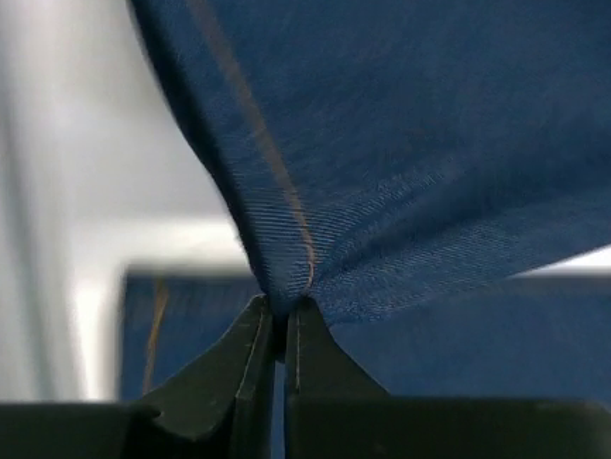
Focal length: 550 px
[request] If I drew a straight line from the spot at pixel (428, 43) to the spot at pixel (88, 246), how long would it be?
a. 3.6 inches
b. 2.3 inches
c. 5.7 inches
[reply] c
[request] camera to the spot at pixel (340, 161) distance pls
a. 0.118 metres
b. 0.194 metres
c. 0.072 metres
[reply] b
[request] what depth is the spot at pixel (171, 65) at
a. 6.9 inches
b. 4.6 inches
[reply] a
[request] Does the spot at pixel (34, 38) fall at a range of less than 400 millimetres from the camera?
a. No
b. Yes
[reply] b
